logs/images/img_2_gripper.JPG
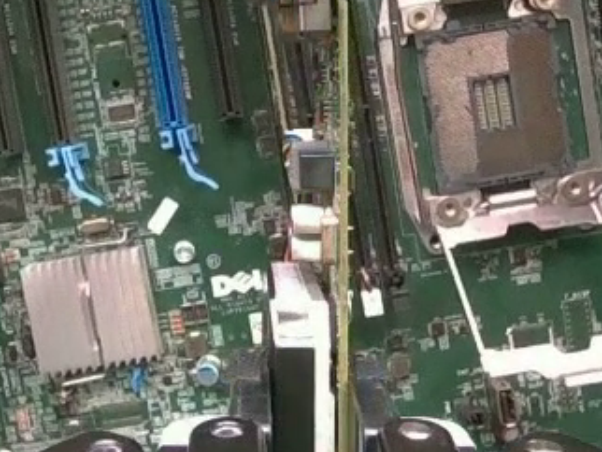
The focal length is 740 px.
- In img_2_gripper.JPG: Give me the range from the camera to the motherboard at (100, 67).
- Approximately 263 mm.
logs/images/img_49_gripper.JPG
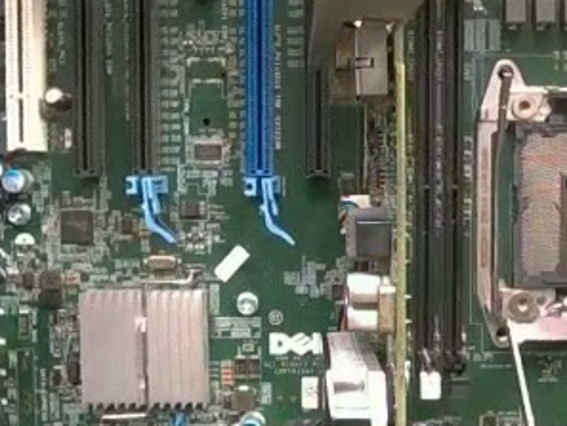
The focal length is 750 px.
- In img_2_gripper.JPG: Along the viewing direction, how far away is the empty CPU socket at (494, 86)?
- 270 mm, roughly.
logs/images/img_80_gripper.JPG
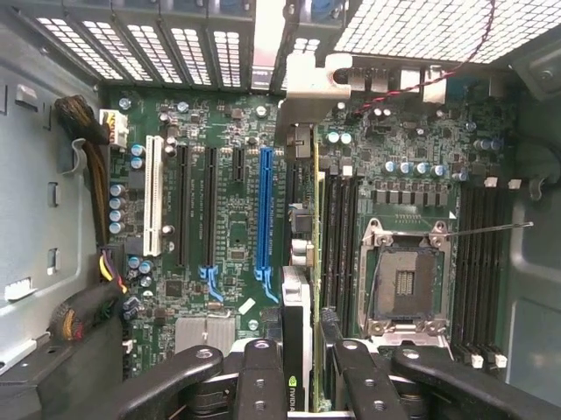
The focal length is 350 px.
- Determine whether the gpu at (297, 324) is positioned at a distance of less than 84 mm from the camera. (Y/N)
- N.
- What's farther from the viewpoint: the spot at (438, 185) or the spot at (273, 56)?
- The spot at (438, 185) is farther.
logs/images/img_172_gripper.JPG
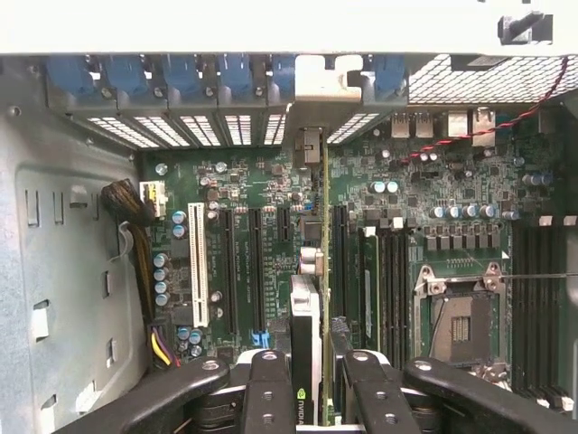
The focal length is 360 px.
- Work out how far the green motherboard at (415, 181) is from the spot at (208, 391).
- About 225 mm, straight-line.
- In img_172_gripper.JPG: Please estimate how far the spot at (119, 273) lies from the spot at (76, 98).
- Looks like 111 mm.
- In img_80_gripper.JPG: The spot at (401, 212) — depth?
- Looks like 277 mm.
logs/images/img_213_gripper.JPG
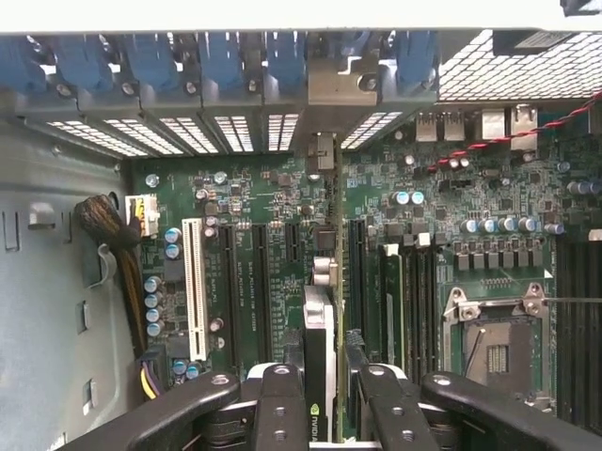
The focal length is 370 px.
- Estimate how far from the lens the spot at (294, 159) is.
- It's 236 mm away.
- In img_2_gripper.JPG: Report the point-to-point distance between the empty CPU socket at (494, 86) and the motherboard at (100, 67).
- It comes to 145 mm.
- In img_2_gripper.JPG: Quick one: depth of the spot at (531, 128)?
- About 272 mm.
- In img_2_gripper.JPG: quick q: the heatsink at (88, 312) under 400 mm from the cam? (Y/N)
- Y.
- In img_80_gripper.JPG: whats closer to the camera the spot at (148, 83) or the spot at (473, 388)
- The spot at (473, 388) is closer to the camera.
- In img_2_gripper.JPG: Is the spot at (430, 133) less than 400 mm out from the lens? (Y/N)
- Y.
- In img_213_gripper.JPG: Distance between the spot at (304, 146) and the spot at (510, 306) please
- approx 177 mm
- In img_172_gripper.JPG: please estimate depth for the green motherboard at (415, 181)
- I'd say 269 mm.
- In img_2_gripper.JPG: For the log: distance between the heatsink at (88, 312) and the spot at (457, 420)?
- roughly 144 mm
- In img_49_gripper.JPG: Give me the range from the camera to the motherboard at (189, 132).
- About 273 mm.
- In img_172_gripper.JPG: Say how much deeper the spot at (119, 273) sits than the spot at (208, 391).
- by 123 mm
